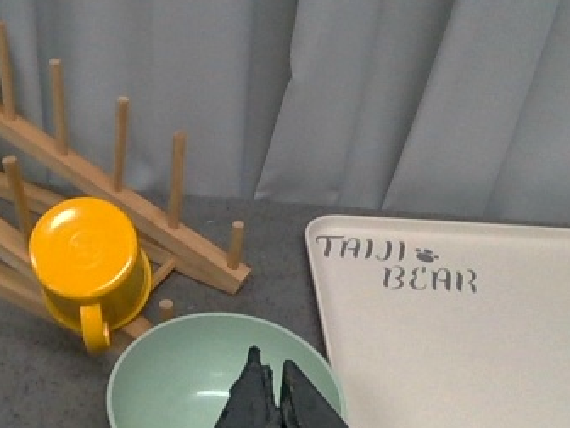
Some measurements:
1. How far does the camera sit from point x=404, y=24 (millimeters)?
603
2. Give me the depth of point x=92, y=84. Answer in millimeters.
598
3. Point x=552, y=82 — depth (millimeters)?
632
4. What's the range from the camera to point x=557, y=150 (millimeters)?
668
